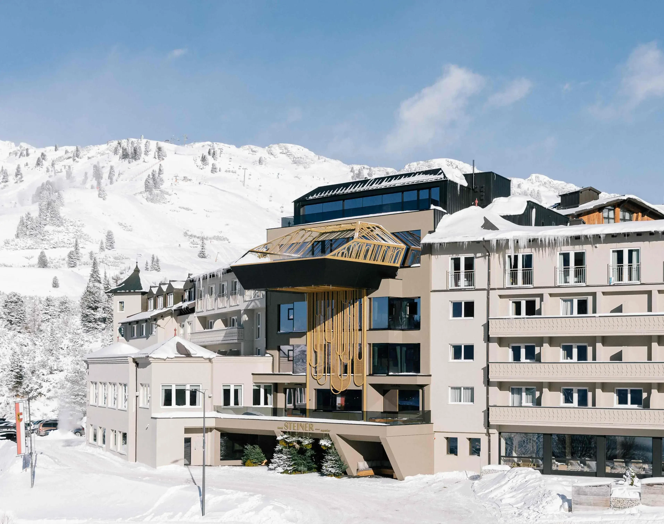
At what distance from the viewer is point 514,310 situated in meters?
54.7

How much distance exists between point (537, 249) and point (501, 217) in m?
6.41

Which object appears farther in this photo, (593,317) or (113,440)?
(113,440)

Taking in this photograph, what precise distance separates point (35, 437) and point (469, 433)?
1622 inches

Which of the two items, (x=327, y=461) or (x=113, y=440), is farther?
(x=113, y=440)

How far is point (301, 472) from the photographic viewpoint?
184 ft

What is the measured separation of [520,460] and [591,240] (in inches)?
553

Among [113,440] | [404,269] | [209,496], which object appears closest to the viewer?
[209,496]

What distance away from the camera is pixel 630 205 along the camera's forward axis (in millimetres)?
73500

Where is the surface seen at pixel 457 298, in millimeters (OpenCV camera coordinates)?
(8093, 2364, 55719)

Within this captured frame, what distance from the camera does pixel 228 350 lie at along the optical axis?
246 ft

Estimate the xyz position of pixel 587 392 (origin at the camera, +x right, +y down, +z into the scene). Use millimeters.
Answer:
(15299, 7811, 51875)

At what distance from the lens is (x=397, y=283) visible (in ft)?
189

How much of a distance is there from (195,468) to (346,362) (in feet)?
40.8

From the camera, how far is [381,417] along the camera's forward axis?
53969mm

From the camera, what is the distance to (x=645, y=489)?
41.0 m

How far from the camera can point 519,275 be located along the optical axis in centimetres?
5416

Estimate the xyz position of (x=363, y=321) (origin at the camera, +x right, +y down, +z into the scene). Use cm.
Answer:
(212, 400, 5809)

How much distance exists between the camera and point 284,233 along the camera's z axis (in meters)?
63.7

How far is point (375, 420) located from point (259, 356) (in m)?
15.2

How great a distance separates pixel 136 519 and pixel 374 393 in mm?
18510

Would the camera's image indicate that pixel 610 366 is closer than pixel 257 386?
Yes

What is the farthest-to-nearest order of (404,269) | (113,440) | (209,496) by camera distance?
(113,440) > (404,269) > (209,496)
